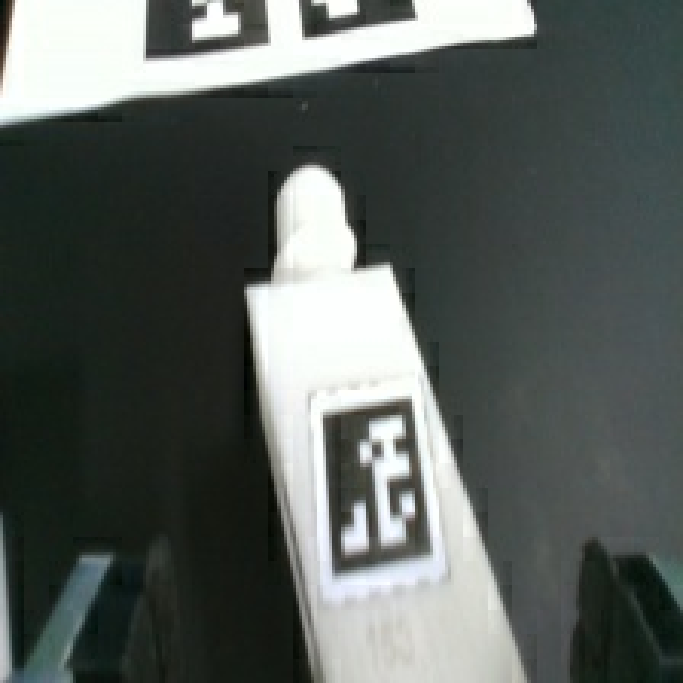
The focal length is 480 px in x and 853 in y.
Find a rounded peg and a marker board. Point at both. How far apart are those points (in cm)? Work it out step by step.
Rounded peg: at (312, 208), depth ≈ 13.8 cm
Marker board: at (275, 47), depth ≈ 19.6 cm
Difference in the image plane ≈ 4.9 cm
Depth difference = 19.6 - 13.8 = 5.8 cm
Total distance = √(difference in the image plane² + depth difference²) = √(4.9² + 5.8²) = 7.6 cm
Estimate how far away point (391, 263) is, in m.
0.16
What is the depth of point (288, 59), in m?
0.20
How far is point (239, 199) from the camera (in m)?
0.17
